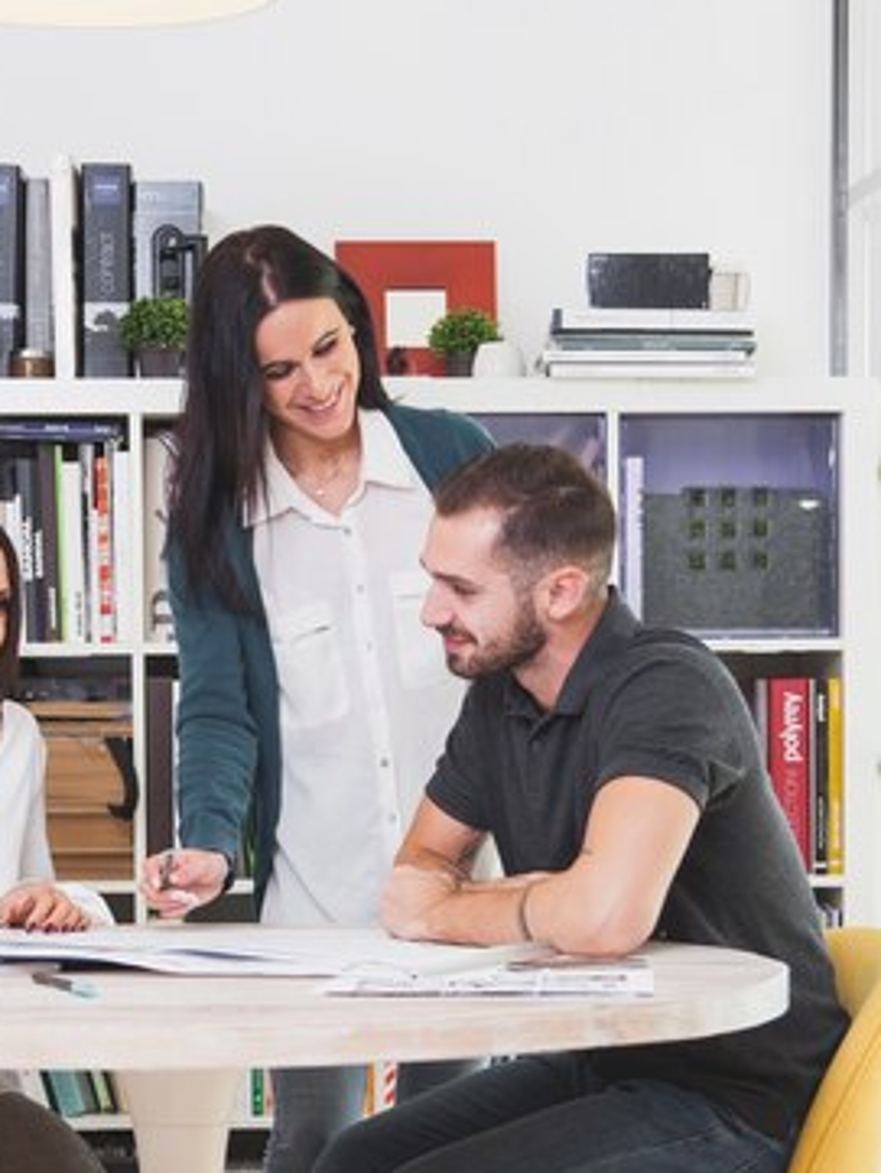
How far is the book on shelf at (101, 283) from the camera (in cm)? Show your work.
Endpoints: (105, 164), (104, 377)
True span ≈ 32.6 cm
Span in pixels = sqrt((105 - 104)^2 + (377 - 164)^2) = 213 px
Focal length ≈ 2800 px
Depth = focal length * true span / span in pixels = 2800 * 32.6 / 213 = 428.5 cm
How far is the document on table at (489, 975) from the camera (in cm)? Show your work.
Endpoints: (334, 977), (653, 977)
True span ≈ 26.6 cm
Span in pixels = 653 - 334 = 319 px
Depth = focal length * true span / span in pixels = 2800 * 26.6 / 319 = 233.5 cm
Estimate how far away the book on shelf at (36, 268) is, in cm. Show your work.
Endpoints: (39, 177), (38, 354)
True span ≈ 27.3 cm
Span in pixels = sqrt((39 - 38)^2 + (354 - 177)^2) = 177 px
Depth = focal length * true span / span in pixels = 2800 * 27.3 / 177 = 431.9 cm
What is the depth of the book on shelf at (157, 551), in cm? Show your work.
Endpoints: (157, 431), (158, 645)
True span ≈ 32.9 cm
Span in pixels = sqrt((158 - 157)^2 + (645 - 431)^2) = 214 px
Depth = focal length * true span / span in pixels = 2800 * 32.9 / 214 = 430.5 cm
